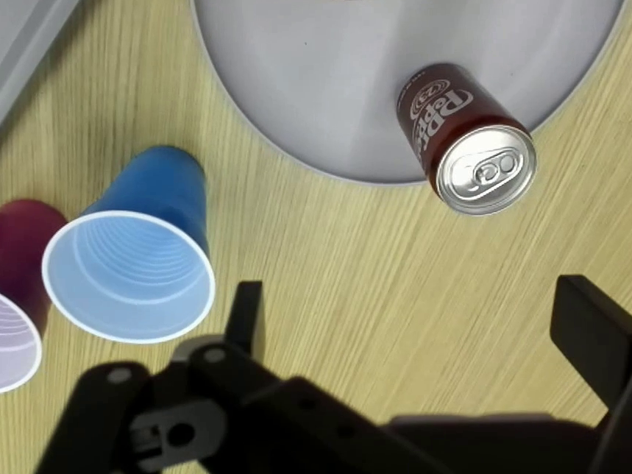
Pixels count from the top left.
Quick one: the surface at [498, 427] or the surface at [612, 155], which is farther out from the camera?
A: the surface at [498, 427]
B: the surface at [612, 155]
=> B
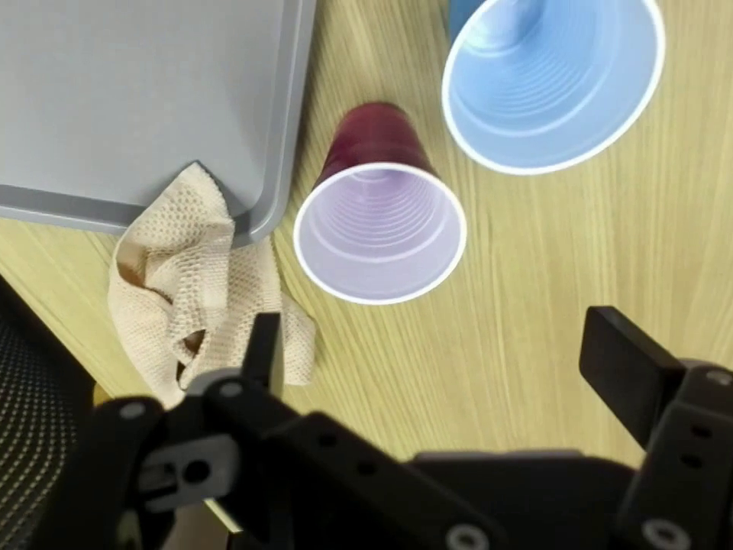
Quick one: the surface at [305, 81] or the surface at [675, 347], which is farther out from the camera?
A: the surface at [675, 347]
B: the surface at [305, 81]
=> A
